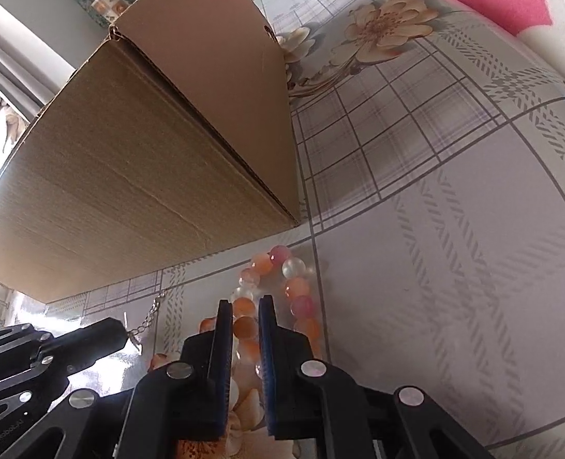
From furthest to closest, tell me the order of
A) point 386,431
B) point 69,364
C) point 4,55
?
1. point 4,55
2. point 69,364
3. point 386,431

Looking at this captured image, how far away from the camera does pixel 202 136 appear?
0.101 m

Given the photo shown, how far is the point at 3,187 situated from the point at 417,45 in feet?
0.743

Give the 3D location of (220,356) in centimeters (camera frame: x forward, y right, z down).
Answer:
(8.5, -1.7, 3.6)

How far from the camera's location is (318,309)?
0.124 metres

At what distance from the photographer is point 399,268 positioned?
0.109 meters

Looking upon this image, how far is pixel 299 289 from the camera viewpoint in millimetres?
128

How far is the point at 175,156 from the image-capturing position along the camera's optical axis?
0.107 m

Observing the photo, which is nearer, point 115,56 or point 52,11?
point 115,56

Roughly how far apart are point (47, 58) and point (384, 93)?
1.954 meters

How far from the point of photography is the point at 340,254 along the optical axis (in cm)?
13.0

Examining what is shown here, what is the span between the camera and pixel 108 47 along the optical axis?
0.068 meters

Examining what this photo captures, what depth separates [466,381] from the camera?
0.076 m

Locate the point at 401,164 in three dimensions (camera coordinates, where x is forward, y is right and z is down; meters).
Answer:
(0.127, 0.051, -0.027)

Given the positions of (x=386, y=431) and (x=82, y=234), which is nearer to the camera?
(x=386, y=431)

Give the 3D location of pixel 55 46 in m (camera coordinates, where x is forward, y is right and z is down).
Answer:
(1.224, -1.236, -1.054)

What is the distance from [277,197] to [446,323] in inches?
3.27

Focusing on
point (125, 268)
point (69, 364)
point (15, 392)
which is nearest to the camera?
point (15, 392)

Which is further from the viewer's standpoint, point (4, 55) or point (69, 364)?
point (4, 55)

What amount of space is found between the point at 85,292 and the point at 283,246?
0.624ft

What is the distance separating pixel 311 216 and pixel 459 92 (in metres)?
0.091

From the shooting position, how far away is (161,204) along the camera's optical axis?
13.0 cm
